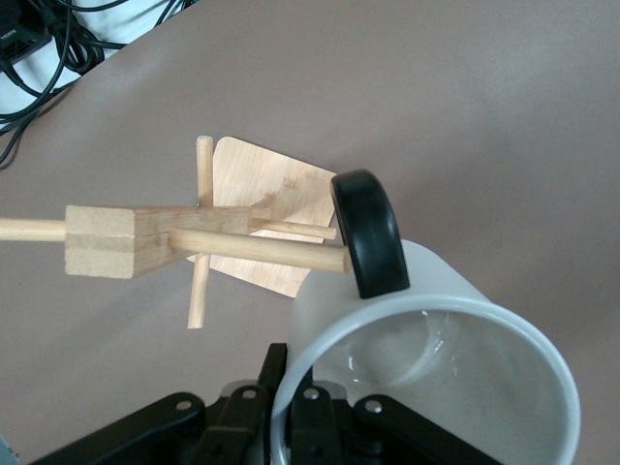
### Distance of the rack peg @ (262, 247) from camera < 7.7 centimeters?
no

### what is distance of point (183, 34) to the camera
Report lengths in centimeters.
45.8 centimeters

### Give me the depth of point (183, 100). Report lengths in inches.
18.3 inches

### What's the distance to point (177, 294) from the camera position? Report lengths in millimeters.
484 millimeters

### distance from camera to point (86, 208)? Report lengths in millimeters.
132 millimeters

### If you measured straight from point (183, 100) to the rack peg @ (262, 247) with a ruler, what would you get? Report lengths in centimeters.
39.1 centimeters

